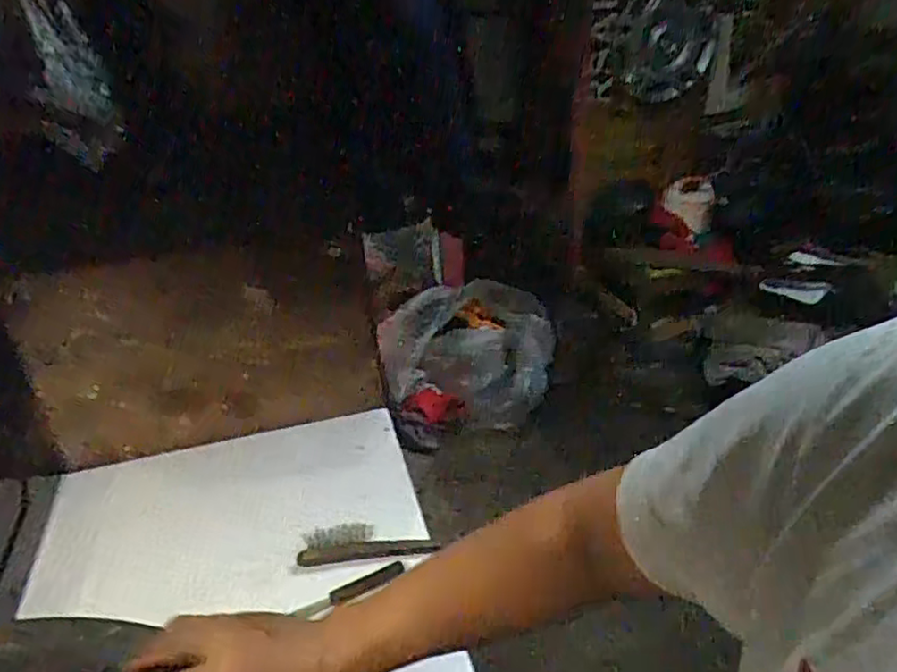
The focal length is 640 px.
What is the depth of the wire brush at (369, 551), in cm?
89.6
